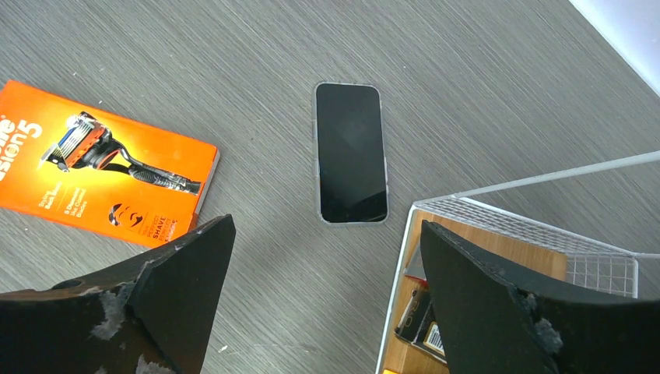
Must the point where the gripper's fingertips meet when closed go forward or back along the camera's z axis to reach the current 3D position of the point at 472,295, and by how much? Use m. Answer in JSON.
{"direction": "back", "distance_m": 0.055}

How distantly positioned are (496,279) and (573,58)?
19.63 inches

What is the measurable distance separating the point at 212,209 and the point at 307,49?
0.645 feet

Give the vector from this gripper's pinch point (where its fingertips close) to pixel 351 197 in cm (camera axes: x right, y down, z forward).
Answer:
(2.2, -0.8, 18.6)

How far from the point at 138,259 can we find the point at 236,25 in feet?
1.050

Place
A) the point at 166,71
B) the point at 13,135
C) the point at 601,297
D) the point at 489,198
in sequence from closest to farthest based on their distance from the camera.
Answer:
the point at 601,297, the point at 13,135, the point at 166,71, the point at 489,198

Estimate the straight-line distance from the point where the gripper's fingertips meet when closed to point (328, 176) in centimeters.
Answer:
18.7

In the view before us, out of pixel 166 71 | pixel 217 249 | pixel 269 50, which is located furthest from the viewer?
pixel 269 50

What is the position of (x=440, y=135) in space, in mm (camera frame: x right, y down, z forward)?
(123, -59, 381)

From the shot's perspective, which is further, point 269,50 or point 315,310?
point 269,50

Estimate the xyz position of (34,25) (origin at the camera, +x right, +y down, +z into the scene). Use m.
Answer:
(-0.275, -0.150, 0.308)

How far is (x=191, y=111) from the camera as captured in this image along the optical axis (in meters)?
0.326

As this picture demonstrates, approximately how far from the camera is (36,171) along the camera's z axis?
0.269m

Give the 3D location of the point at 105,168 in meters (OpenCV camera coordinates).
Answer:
(-0.191, -0.016, 0.281)

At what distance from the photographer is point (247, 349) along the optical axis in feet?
0.991

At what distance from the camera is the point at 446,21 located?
410 millimetres

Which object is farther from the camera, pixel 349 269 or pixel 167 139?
pixel 349 269

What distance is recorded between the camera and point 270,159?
1.100ft

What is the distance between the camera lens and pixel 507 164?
39.4cm

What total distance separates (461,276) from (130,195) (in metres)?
0.276

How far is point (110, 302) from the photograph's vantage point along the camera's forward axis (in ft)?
0.225

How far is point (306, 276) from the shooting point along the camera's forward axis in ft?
1.063

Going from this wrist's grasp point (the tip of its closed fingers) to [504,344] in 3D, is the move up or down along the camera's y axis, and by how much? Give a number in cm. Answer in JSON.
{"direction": "down", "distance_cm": 2.0}

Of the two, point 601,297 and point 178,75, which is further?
point 178,75

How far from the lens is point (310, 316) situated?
31.9 cm

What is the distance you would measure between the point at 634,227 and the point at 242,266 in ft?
1.565

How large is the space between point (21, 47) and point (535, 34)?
1.871 ft
